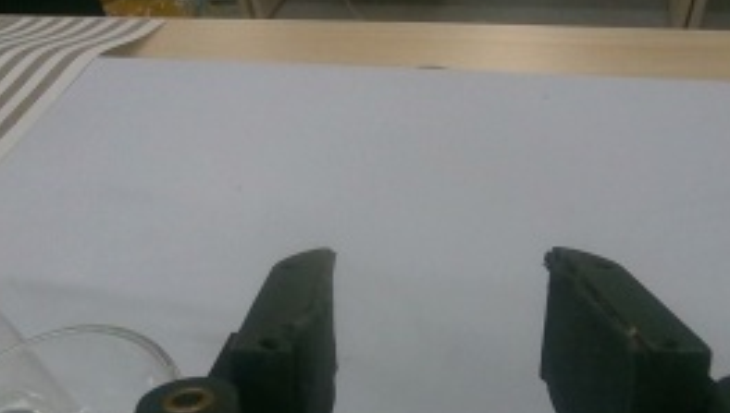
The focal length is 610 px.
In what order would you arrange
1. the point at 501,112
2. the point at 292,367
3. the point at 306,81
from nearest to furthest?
the point at 292,367 → the point at 501,112 → the point at 306,81

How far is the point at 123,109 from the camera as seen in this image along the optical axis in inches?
15.79

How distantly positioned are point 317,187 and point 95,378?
0.160 m

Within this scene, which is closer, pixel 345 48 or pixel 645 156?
pixel 645 156

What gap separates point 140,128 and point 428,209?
19.6cm

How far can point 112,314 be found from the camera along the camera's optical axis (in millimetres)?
279

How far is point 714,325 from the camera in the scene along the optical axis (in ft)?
0.760

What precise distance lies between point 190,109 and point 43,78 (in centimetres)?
13.2

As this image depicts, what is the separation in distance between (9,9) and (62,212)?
4.010ft

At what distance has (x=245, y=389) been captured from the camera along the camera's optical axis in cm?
7.4

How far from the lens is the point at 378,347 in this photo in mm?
246

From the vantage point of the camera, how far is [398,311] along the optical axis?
0.258 metres

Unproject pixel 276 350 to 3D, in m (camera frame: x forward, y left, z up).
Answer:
(0.074, 0.011, -0.018)

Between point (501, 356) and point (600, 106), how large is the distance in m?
0.174

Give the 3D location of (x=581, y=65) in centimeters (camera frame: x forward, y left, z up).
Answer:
(40.6, -14.5, 9.4)

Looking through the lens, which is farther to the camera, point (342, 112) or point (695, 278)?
point (342, 112)

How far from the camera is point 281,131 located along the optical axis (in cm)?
36.1

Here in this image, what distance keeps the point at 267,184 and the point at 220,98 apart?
0.095 metres

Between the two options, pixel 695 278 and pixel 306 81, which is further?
pixel 306 81

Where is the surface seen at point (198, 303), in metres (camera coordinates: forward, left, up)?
(0.277, 0.076, -0.045)

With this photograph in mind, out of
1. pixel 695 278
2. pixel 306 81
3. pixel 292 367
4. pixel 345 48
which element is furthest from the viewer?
pixel 345 48

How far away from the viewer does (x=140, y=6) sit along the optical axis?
1978 millimetres

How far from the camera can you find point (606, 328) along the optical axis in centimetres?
7.5
